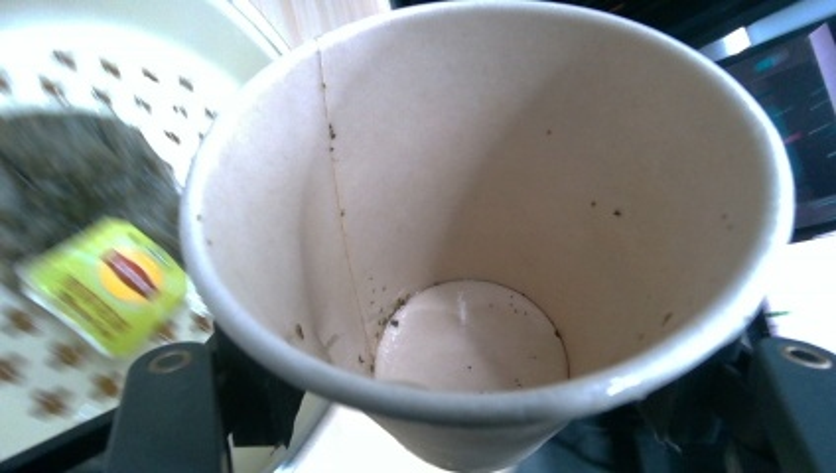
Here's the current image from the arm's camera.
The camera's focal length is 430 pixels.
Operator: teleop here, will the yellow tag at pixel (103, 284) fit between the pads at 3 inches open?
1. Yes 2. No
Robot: 1
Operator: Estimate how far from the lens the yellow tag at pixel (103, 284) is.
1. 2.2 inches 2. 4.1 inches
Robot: 2
